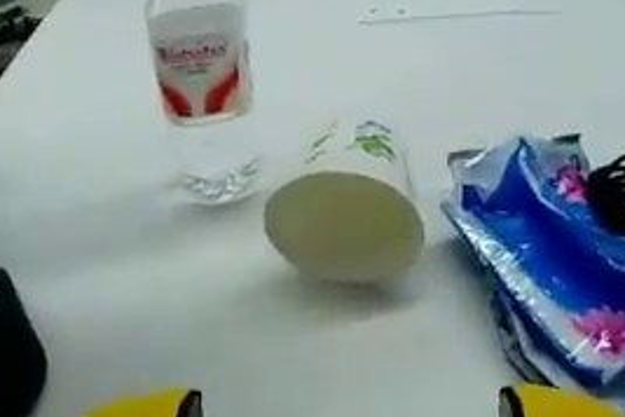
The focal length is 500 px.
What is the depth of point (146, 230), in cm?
27.9
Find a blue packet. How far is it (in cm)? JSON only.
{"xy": [600, 296], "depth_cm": 20.7}
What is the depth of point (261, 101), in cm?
40.8
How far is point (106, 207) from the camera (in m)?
0.296
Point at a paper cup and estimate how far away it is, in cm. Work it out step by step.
Position in the image: (345, 216)
Endpoints: (268, 201), (413, 201)
Span in pixels = 413 - 268 = 145 px
Actual span ~ 6.6 cm
Distance from the camera = focal length * actual span / span in pixels = 500 * 6.6 / 145 = 22.8 cm
